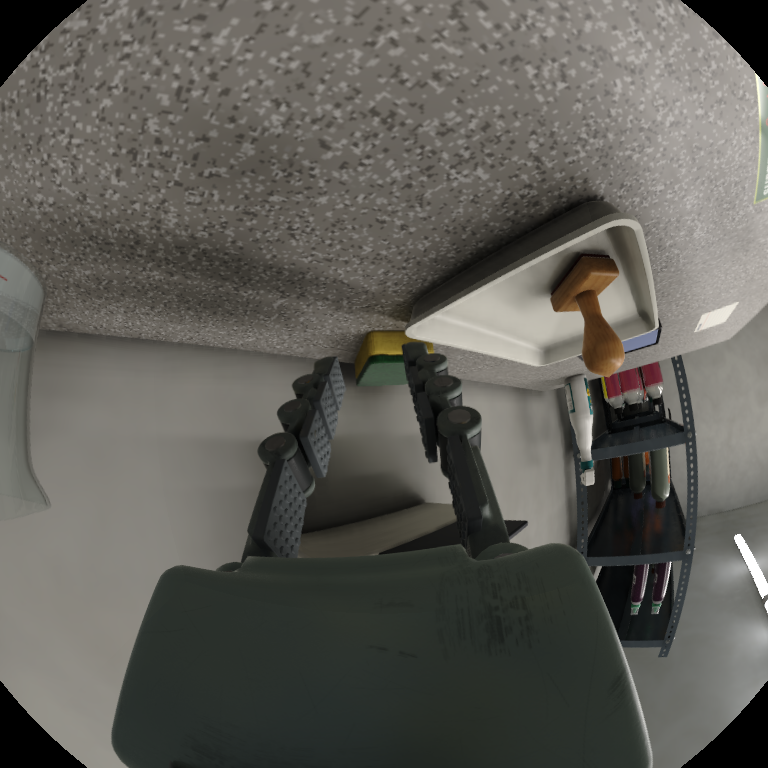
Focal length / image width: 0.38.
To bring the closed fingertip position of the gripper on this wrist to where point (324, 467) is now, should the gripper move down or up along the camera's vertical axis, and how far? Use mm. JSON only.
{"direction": "down", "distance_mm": 33}

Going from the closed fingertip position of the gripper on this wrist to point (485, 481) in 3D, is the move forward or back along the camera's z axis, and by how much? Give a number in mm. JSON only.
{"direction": "back", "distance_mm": 74}

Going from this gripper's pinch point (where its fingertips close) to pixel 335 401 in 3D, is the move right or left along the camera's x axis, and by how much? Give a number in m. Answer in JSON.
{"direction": "left", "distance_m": 0.019}

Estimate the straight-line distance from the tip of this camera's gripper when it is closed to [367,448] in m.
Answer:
0.213

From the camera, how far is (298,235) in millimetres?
131

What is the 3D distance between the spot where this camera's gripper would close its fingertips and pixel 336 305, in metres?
0.090

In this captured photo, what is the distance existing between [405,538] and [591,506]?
54.51 inches

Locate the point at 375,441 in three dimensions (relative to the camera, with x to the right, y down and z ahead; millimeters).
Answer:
(-11, 71, 358)

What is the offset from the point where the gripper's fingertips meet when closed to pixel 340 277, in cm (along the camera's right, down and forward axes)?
(-2.1, -6.7, 2.5)

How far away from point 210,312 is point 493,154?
0.680 feet

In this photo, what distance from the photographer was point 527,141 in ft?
0.257

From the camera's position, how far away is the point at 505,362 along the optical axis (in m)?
0.422

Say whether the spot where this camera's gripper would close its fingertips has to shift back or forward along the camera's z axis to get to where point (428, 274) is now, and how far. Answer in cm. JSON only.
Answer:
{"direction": "forward", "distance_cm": 3.1}

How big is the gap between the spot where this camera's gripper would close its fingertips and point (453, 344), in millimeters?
122

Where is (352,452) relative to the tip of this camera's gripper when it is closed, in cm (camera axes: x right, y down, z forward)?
(-3.1, 8.0, 18.3)

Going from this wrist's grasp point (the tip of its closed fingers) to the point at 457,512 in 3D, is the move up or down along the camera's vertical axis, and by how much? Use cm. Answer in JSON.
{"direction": "down", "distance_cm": 3.6}

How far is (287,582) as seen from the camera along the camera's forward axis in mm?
39

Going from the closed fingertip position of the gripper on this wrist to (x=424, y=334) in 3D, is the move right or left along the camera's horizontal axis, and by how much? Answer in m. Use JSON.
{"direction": "right", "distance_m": 0.038}

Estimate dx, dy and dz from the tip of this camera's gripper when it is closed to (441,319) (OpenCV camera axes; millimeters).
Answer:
(54, -54, 88)

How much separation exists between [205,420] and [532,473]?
0.701 m
